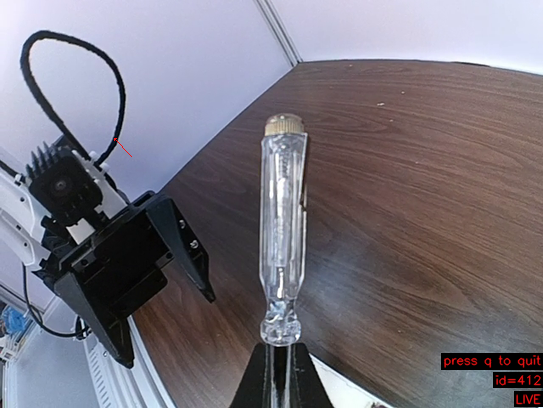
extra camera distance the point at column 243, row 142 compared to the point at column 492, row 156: 0.294 metres
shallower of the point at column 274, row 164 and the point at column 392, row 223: The point at column 274, row 164
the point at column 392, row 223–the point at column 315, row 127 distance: 0.254 metres
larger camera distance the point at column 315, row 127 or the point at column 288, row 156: The point at column 315, row 127
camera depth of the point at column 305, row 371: 0.071 metres
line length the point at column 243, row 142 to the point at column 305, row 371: 0.535 metres
